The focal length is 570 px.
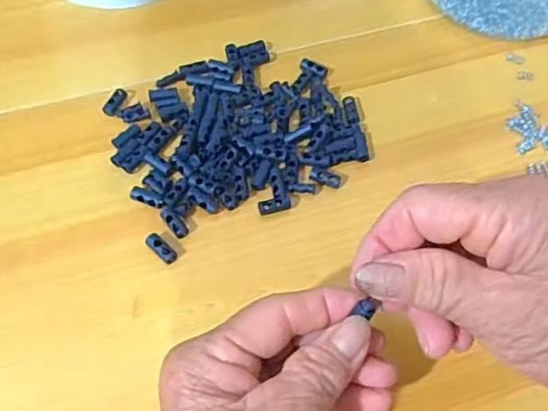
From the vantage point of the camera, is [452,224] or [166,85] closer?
[452,224]

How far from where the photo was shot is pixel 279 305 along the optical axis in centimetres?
22.8

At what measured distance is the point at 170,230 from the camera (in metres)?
0.306

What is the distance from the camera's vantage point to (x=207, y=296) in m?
0.291

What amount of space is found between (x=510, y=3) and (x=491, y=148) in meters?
0.121

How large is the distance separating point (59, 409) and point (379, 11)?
1.071 ft

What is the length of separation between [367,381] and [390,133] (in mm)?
170

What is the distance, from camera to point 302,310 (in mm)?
230

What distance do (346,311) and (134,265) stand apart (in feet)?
0.409

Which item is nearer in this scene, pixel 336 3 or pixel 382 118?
pixel 382 118

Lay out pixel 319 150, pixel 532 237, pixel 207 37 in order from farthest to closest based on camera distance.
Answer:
pixel 207 37 → pixel 319 150 → pixel 532 237

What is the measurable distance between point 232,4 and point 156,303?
0.221 m

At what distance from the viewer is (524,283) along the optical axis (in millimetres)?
191

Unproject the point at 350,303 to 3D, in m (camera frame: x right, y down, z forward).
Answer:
(0.032, 0.040, 0.233)

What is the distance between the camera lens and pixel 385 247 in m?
0.222

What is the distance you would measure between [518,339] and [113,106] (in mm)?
261

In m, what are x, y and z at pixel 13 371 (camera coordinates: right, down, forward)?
(-0.124, 0.079, 0.271)

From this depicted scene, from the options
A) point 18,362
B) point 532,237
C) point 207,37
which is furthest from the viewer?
point 207,37

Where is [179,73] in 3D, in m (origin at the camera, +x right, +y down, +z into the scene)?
(-0.060, -0.084, 0.361)

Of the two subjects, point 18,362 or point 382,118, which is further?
point 382,118

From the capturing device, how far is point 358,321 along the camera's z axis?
23.0 centimetres

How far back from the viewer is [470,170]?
341 mm

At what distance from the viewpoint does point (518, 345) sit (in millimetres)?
190
